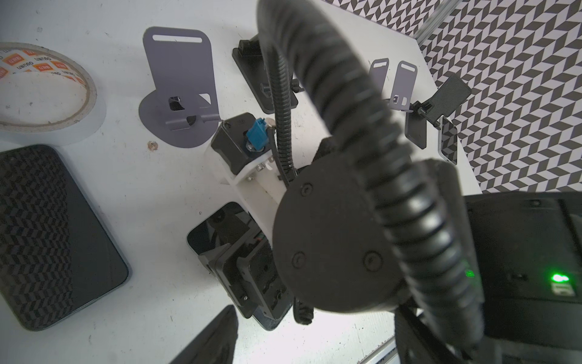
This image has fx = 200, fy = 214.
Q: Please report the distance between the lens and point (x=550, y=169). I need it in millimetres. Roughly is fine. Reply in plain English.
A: Roughly 537 millimetres.
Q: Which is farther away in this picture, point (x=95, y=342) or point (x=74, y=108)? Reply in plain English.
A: Looks like point (x=74, y=108).
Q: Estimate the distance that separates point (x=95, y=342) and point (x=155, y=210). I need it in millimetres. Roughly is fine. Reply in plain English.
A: About 116 millimetres.
